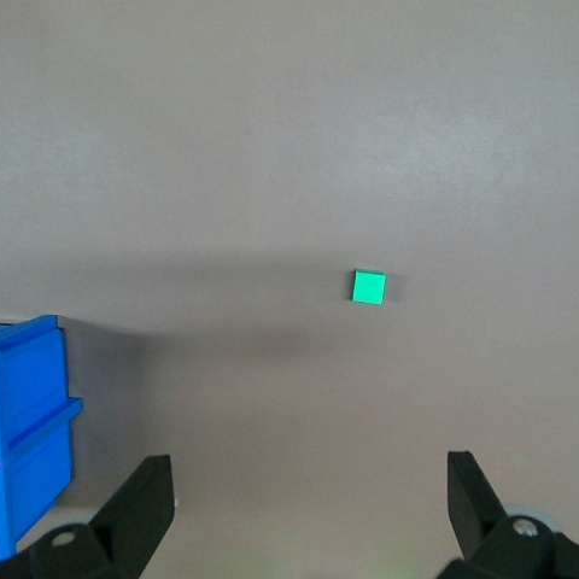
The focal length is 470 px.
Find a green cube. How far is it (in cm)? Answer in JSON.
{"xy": [369, 282], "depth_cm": 56.1}
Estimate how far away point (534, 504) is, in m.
0.64
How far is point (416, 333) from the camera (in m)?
0.60
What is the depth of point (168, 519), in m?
0.14
